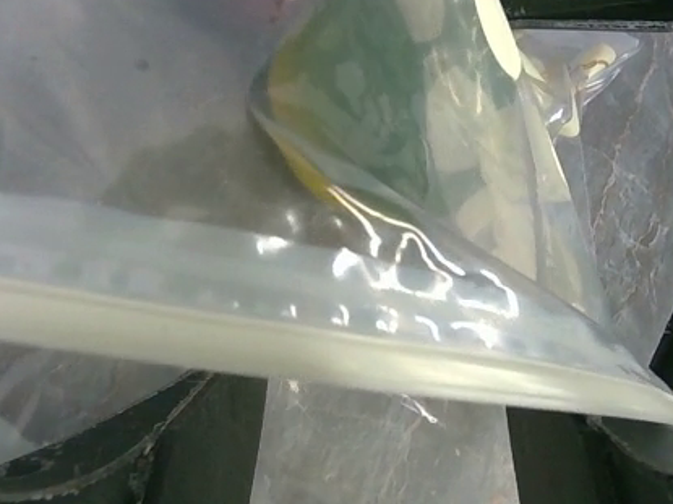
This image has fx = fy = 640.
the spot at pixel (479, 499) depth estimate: 21.3 centimeters.
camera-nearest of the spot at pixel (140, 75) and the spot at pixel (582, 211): The spot at pixel (140, 75).
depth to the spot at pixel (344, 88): 19.3 centimeters.
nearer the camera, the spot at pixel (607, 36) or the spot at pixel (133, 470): The spot at pixel (133, 470).
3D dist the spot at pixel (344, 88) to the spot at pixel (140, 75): 5.9 centimeters.
